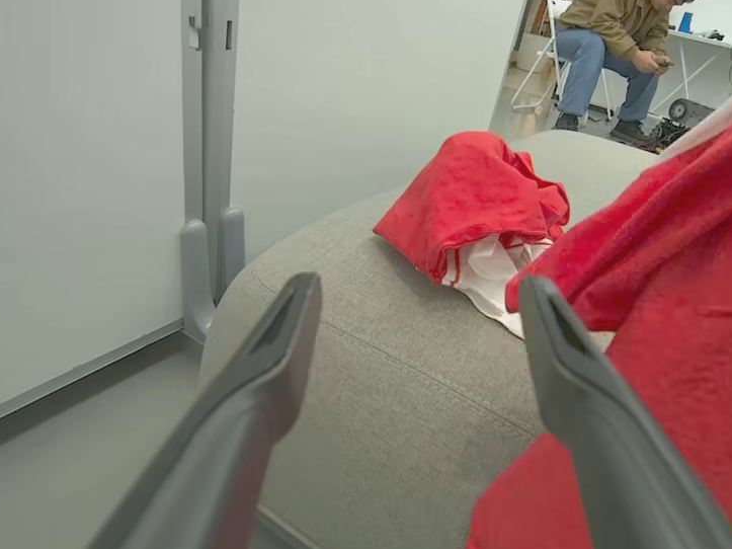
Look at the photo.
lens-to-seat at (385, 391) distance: 37.6 cm
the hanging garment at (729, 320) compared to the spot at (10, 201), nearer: the hanging garment at (729, 320)
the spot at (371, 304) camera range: 41.5 cm
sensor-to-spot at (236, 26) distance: 64.2 cm
